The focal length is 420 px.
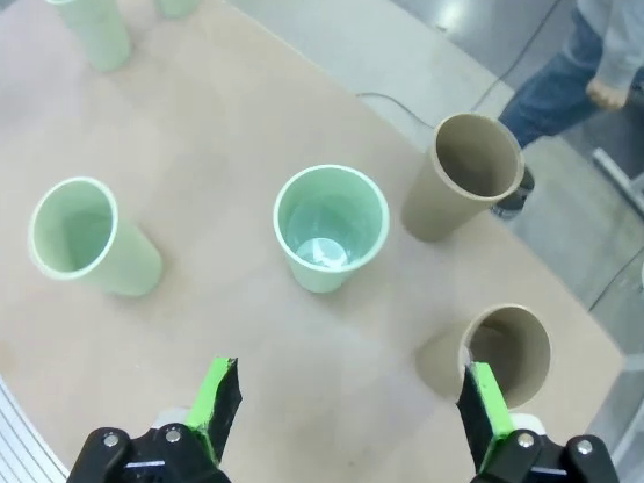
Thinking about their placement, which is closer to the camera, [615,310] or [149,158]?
[149,158]

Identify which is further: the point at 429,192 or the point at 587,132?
the point at 587,132

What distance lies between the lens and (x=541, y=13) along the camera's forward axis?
163.8 cm

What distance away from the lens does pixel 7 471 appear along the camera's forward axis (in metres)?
0.542

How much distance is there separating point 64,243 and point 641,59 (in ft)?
2.919

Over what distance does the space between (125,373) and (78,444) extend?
0.405ft

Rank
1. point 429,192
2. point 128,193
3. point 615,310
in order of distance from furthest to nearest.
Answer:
point 615,310, point 128,193, point 429,192

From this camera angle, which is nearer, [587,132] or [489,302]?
[489,302]

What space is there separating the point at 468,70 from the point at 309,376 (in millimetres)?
1544

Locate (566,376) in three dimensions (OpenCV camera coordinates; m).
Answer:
(0.274, 0.151, 0.404)

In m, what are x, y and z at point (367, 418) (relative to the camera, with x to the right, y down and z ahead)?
(0.048, 0.185, 0.416)

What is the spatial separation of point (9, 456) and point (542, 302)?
890 mm

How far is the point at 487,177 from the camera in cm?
40.3

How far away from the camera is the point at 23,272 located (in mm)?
500

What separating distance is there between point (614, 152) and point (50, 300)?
1891 millimetres

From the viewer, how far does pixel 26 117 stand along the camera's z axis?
1.882ft

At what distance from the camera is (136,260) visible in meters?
0.382

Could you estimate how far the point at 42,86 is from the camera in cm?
58.8

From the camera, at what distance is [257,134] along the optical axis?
0.516 m

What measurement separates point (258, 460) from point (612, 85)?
83.4cm

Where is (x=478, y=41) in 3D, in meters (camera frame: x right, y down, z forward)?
(0.682, -0.865, 1.613)

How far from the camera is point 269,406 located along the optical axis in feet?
1.405

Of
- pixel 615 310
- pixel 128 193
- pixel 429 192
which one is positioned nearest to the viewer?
pixel 429 192
